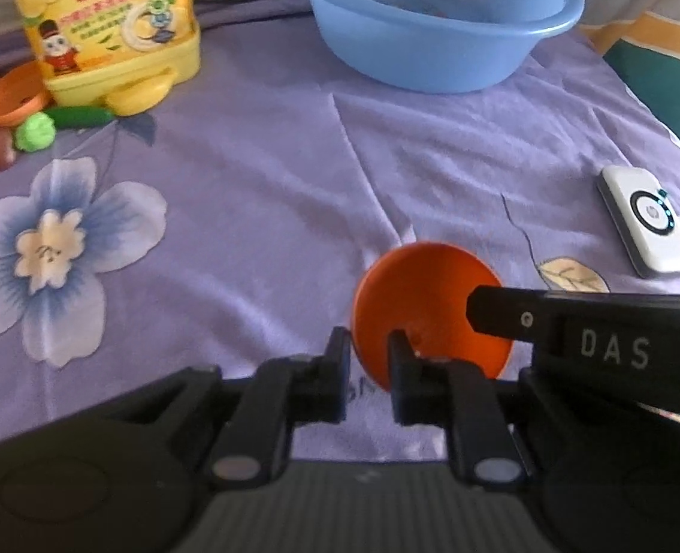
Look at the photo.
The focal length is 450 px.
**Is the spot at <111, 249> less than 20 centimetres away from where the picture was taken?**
nope

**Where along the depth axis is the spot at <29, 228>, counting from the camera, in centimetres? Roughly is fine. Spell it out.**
twenty-seven centimetres

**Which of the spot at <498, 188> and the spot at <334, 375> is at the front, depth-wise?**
the spot at <334, 375>

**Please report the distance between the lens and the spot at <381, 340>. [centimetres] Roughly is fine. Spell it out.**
seventeen centimetres

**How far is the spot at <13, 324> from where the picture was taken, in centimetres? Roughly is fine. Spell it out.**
twenty-four centimetres

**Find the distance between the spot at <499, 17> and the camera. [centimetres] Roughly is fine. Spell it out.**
forty centimetres

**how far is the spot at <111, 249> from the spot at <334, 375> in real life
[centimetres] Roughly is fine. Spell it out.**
twenty-two centimetres

